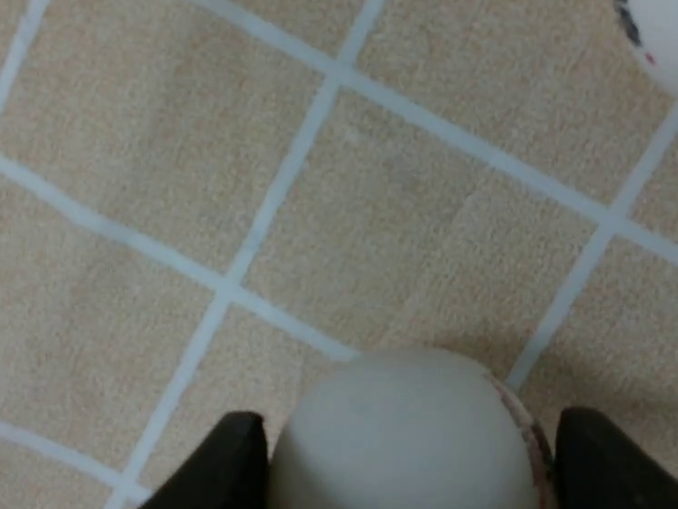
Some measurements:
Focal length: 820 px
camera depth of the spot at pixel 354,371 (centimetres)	10.7
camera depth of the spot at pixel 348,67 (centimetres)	12.7
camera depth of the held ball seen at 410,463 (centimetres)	9.7
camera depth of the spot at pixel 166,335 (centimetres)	13.8
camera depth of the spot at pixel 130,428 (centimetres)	14.2
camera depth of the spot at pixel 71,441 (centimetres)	14.4
